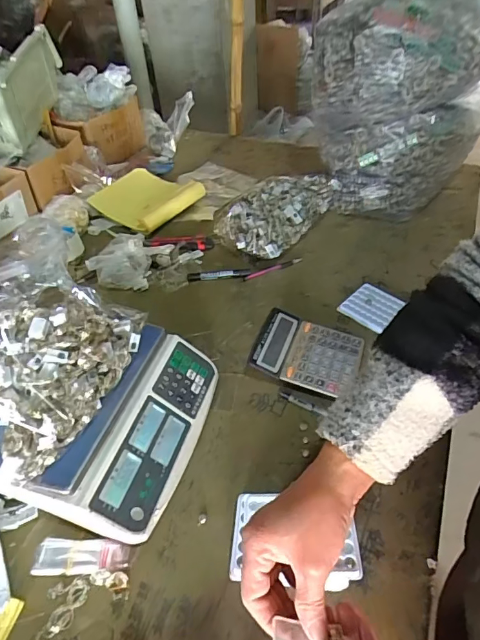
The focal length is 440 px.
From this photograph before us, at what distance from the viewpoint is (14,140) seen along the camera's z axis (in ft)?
3.297

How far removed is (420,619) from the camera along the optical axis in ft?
1.562

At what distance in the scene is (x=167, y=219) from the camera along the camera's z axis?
1030mm

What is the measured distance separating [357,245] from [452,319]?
23.48 inches

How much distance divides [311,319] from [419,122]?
46.6 centimetres

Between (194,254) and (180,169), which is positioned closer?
(194,254)

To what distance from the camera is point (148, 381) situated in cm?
61.7

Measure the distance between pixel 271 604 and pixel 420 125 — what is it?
892mm

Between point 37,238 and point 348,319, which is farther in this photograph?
point 37,238

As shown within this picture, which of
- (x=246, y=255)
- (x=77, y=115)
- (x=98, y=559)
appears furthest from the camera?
(x=77, y=115)

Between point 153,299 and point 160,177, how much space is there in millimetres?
463

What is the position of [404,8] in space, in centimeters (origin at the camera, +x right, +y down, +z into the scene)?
(30.2, -57.5, 81.2)

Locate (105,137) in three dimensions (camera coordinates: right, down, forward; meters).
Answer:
(-0.364, -0.493, 1.193)

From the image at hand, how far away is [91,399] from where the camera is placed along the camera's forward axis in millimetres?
547

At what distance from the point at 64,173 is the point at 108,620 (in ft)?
2.958

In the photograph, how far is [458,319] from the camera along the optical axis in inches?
14.49

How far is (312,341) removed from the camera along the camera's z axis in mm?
739

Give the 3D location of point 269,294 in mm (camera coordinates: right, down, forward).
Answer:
(57, -50, 862)

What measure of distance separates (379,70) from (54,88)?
32.61 inches

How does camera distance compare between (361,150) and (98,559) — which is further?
(361,150)

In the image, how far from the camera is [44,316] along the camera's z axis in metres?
0.584

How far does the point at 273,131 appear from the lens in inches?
106.82

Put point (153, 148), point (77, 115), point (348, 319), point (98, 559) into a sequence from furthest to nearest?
point (153, 148), point (77, 115), point (348, 319), point (98, 559)
